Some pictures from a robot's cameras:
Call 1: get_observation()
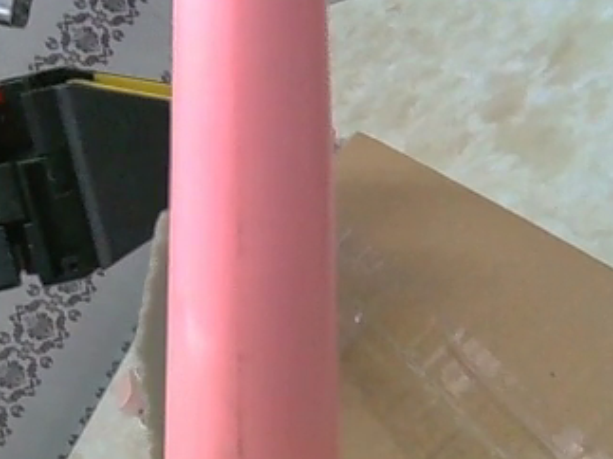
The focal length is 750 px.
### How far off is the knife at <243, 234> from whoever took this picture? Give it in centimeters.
5.5 cm

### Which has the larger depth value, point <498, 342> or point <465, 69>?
Point <465, 69>

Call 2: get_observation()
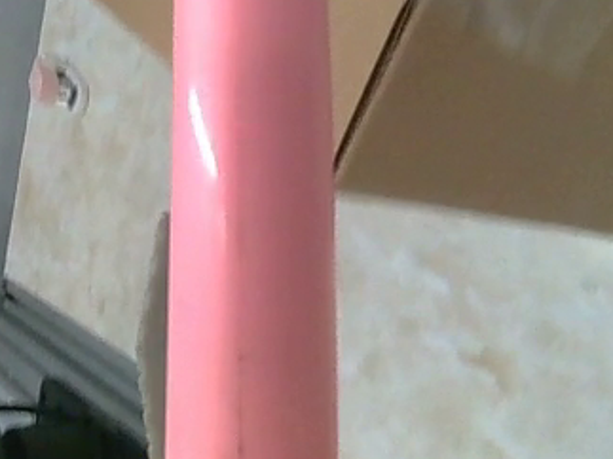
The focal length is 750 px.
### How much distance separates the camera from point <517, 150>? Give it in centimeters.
17.6 cm

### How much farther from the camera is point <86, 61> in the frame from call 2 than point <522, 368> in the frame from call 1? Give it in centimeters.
36.1 cm

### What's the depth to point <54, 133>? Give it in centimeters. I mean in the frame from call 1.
22.7 cm

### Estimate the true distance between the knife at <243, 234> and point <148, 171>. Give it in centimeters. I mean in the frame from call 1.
18.6 cm

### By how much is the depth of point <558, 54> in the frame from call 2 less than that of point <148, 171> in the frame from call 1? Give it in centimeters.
7.3 cm

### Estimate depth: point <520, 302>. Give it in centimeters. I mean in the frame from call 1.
26.0 cm

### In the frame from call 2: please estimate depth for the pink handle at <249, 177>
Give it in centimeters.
5.3 cm

